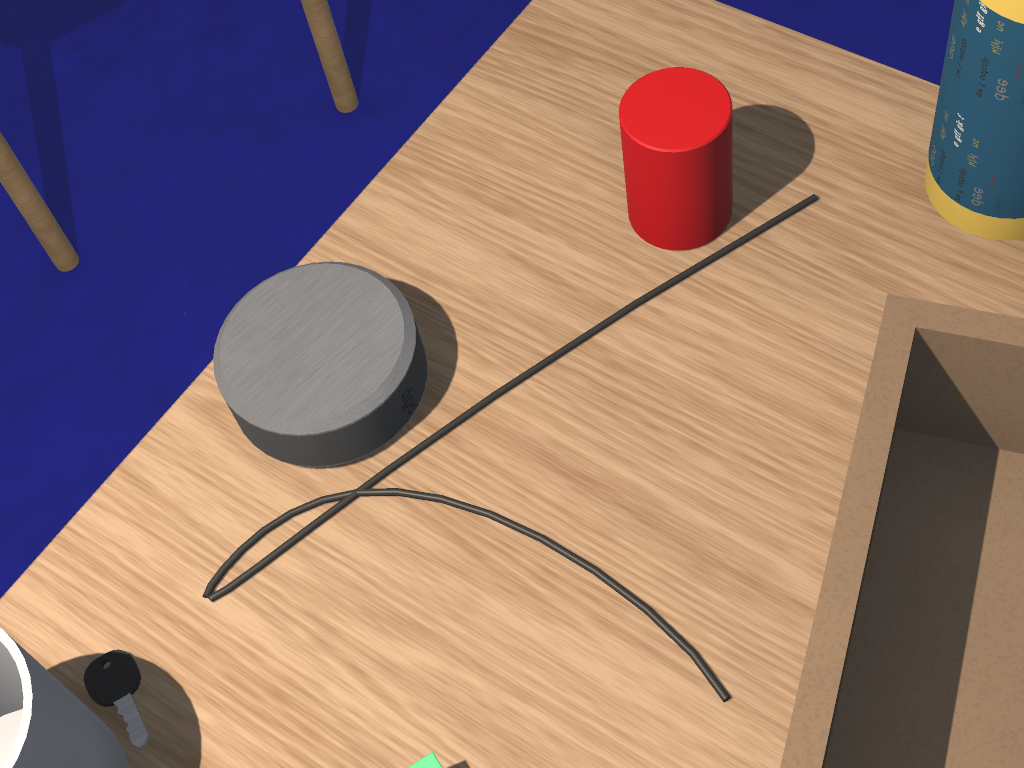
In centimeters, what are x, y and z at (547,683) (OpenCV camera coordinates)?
(1.3, 11.1, 54.5)

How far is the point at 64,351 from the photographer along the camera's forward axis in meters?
1.63

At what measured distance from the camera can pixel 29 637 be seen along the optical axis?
1.910 feet

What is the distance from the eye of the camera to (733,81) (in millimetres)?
690

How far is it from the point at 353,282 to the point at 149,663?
0.570 feet

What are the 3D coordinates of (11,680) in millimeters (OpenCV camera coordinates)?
(-184, 109, 537)

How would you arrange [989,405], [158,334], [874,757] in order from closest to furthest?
[874,757] → [989,405] → [158,334]

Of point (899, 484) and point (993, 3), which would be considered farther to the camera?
point (899, 484)

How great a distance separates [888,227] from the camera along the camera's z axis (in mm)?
634

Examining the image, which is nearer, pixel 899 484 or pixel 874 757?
pixel 874 757

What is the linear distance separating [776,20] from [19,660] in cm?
146.4

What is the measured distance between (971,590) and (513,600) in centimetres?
17.1

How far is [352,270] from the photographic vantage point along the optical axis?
0.61 m

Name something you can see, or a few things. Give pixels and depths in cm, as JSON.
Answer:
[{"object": "cylinder", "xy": [677, 157], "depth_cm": 58.8}, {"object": "can", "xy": [321, 364], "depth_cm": 59.1}]

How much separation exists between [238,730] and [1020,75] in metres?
0.38

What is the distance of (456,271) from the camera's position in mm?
651

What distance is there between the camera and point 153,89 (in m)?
1.83

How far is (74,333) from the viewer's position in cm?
164.0
